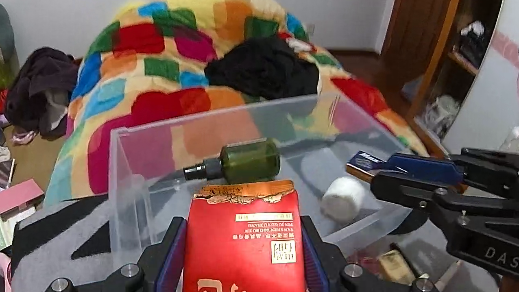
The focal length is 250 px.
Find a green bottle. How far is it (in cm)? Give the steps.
Location: (250, 162)
Edge pixels: (184, 174), (279, 156)
Size in the image = √((279 - 184)² + (174 - 156)²) = 97 px
Physical size ≈ 9.7 cm
Depth = focal length × physical size / size in the image = 250 × 9.7 / 97 = 25.0 cm
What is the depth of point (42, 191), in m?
0.496
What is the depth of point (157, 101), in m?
0.463
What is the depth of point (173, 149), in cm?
24.1
